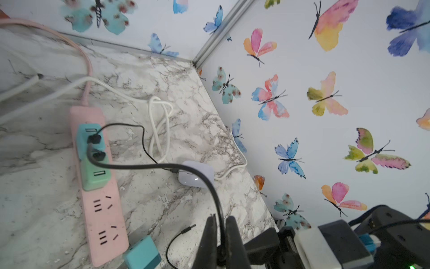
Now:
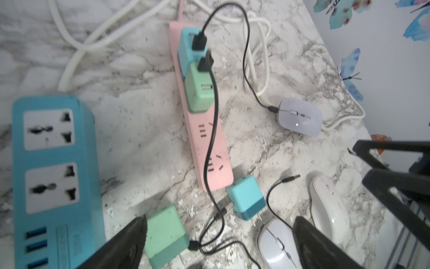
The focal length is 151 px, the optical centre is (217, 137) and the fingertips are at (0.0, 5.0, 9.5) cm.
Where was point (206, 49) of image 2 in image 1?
[101, 142]
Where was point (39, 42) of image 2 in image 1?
out of view
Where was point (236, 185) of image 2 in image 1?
[132, 250]
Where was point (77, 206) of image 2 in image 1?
out of view
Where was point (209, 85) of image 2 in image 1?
[102, 171]
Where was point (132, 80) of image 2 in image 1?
[14, 161]
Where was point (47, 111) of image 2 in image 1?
out of view
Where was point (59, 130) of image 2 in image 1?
out of view
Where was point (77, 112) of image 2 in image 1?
out of view
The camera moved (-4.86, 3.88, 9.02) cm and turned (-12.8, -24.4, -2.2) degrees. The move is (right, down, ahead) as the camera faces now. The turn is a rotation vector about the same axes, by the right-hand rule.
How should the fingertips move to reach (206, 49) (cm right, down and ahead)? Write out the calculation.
In image 1: (101, 142)
Lens distortion: small, but non-square pixels can throw off triangulation
Depth ≈ 17.1 cm
Right of the camera ≈ -1.2 cm
Down from the camera ≈ -9.3 cm
Offset = (right, down, depth) − fingertips = (-1.2, -9.3, 17.1) − (0.0, 5.0, 9.5) = (-1.2, -14.3, 7.6) cm
Between the fingers? no
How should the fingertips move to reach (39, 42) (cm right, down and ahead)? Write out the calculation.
In image 1: out of view, so can't triangulate
Depth ≈ 17.5 cm
Right of the camera ≈ -20.7 cm
Down from the camera ≈ -10.3 cm
Offset = (right, down, depth) − fingertips = (-20.7, -10.3, 17.5) − (0.0, 5.0, 9.5) = (-20.7, -15.3, 8.0) cm
Between the fingers? no
